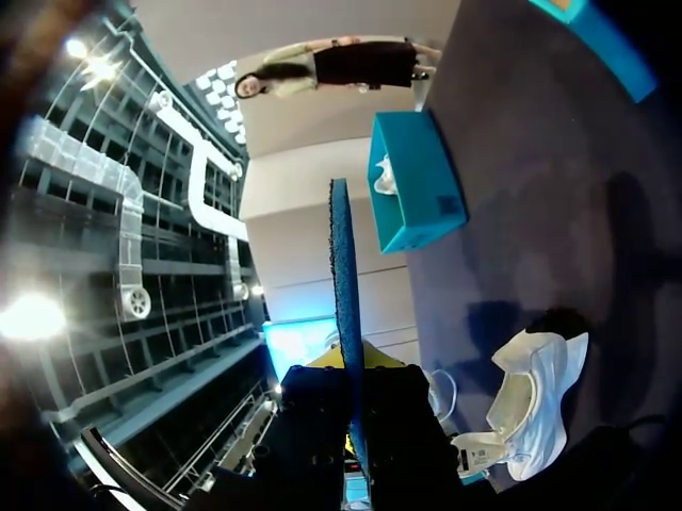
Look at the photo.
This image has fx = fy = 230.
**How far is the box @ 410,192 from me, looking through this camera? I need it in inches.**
16.6

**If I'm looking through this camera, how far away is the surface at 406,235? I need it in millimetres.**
487

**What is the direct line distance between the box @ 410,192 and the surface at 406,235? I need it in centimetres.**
10.4

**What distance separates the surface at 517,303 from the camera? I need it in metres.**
0.294

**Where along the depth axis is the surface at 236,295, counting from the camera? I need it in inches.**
219.6

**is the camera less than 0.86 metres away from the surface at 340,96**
No.

